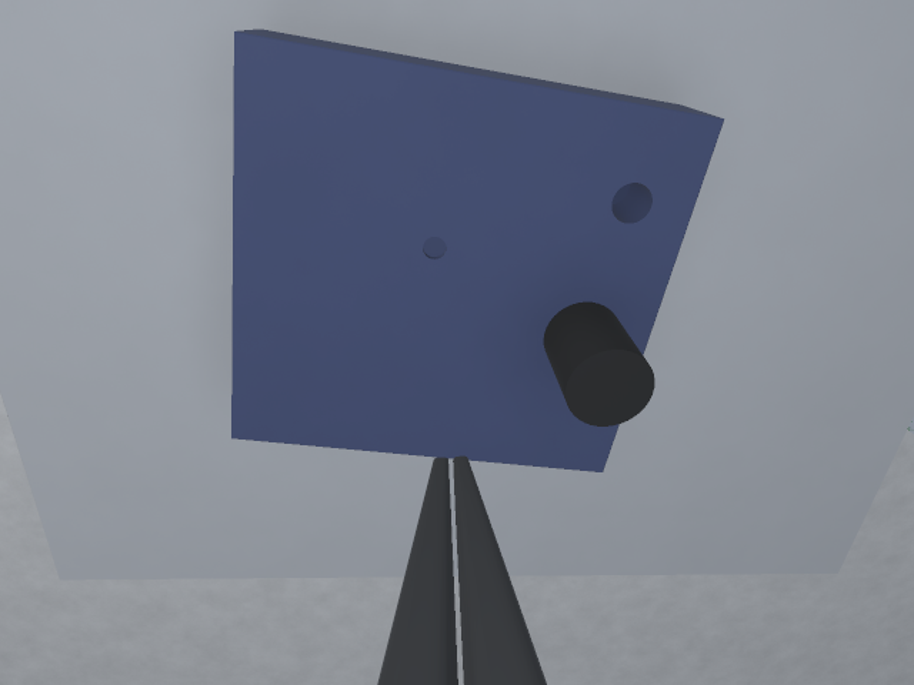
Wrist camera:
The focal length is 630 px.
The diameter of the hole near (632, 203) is 0.7 in.
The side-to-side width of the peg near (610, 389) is 1.5 in.
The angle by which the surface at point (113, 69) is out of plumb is 90 deg.
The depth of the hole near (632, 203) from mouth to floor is 1.2 in.
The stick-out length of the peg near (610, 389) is 1.8 in.
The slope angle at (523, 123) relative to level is 0 deg.
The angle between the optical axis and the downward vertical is 28 deg.
